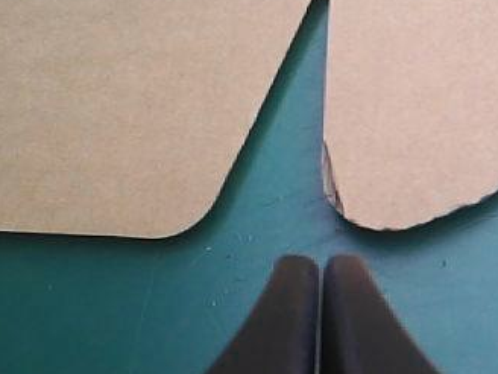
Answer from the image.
For the fingertips to be even with the tapering notch at x=308, y=102, the arm must advance 5in.
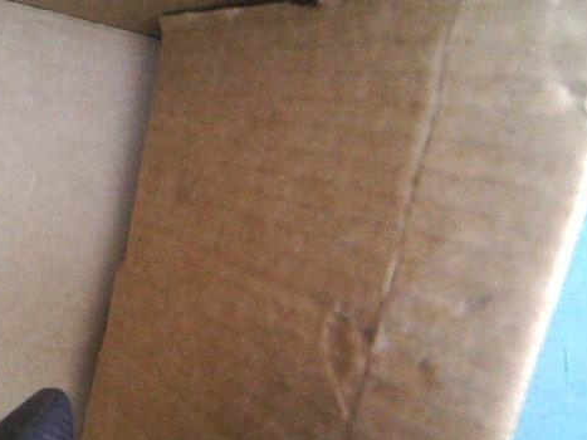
For the fingertips to be even with the teal-green cover at x=576, y=314, the arm must advance 3in.
